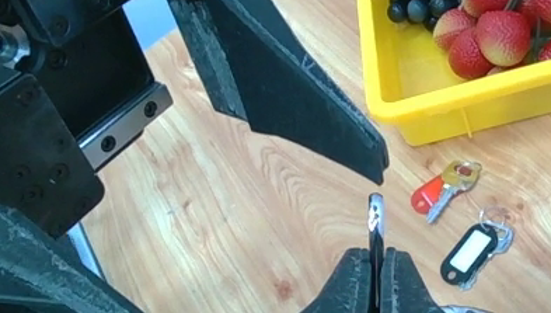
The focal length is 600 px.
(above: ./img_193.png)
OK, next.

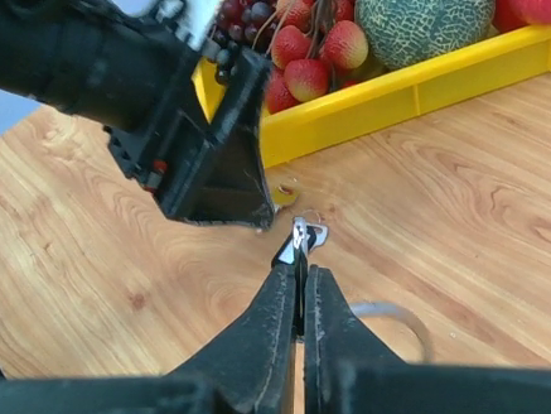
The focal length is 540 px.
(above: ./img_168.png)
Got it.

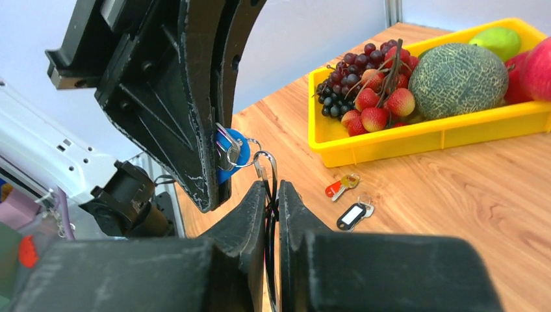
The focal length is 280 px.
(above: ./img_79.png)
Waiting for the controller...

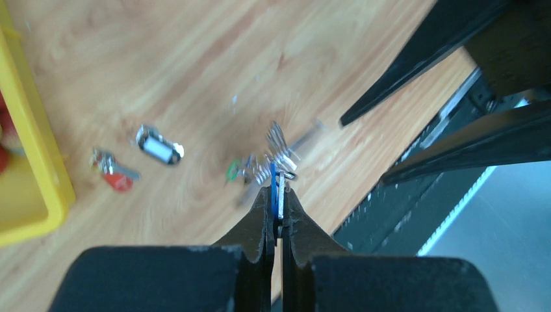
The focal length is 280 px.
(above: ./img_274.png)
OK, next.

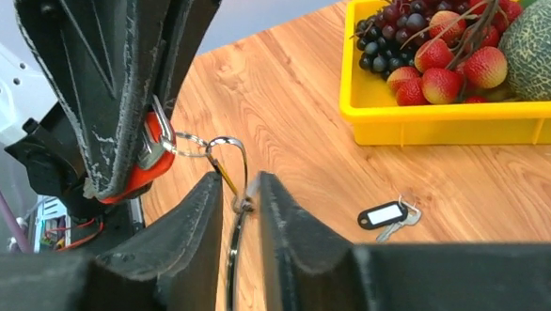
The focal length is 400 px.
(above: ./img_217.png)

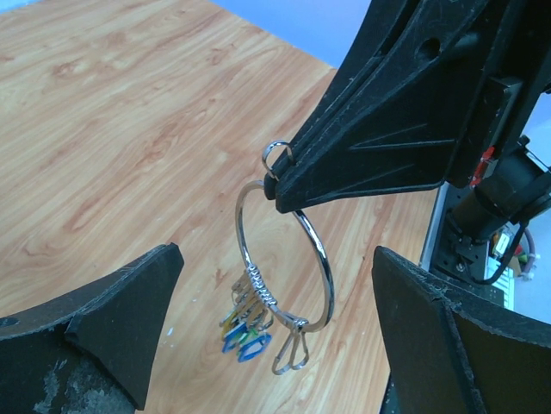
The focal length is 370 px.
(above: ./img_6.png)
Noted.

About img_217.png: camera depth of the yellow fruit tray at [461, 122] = 16.3 inches
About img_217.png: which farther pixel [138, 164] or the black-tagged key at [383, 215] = the black-tagged key at [383, 215]
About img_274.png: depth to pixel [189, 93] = 12.7 inches
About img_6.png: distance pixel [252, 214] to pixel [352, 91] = 12.6 inches
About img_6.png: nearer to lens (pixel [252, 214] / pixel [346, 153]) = pixel [346, 153]
